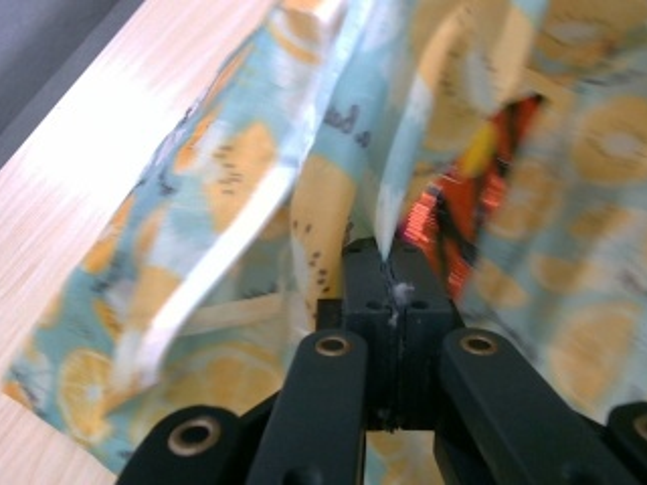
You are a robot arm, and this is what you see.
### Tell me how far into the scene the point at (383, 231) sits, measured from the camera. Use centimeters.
11.4 centimeters from the camera.

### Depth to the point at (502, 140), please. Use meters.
Roughly 0.232 meters.

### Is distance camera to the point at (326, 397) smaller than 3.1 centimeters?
No.

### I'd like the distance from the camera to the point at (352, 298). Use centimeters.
About 8.5 centimeters from the camera.

